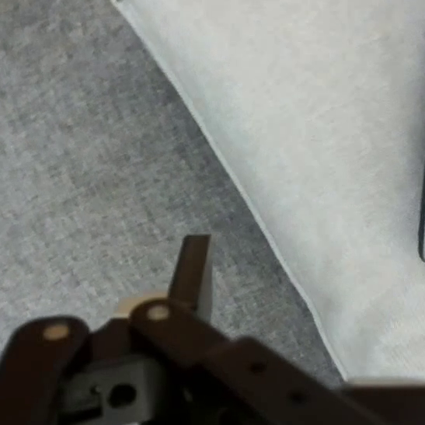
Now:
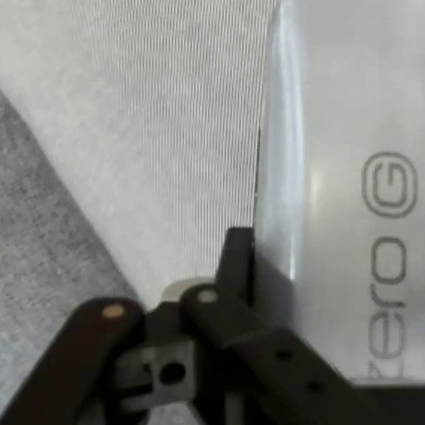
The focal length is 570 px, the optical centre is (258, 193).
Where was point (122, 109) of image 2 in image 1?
[324, 95]
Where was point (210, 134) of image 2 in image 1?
[396, 116]
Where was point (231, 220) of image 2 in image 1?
[406, 181]
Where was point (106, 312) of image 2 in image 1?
on the gripper
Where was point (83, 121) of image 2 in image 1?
[288, 102]
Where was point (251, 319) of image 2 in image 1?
on the gripper
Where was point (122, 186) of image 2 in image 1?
[316, 154]
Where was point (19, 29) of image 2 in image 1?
[235, 25]
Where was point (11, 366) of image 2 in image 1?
[96, 317]
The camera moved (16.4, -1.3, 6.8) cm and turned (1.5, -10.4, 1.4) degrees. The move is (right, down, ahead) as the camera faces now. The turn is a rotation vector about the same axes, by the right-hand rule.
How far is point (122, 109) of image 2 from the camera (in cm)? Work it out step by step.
Same point in image 1: (324, 95)
Lens distortion: small
Without the rotation = (324, 95) rotated by (-1.5, 10.4, -1.4) degrees = (429, 104)
Shift in x = 429 - 122 = 307 px
Pixels from centre = 429 - 258 = 171 px
Depth = (focal length × move right - pixels from centre × move ahead) / shift = (570 × 16.4 - 171 × 6.8) / 307 = (9348 - 1162.8) / 307 = 8185.2 / 307 = 26.7 cm
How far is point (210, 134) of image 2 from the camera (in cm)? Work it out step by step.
Same point in image 1: (396, 116)
Lens distortion: small
Without the rotation = (396, 116) rotated by (-1.5, 10.4, -1.4) degrees = (509, 122)
Shift in x = 509 - 210 = 299 px
Pixels from centre = 509 - 258 = 251 px
Depth = (focal length × move right - pixels from centre × move ahead) / shift = (570 × 16.4 - 251 × 6.8) / 299 = (9348 - 1706.8) / 299 = 7641.2 / 299 = 25.6 cm
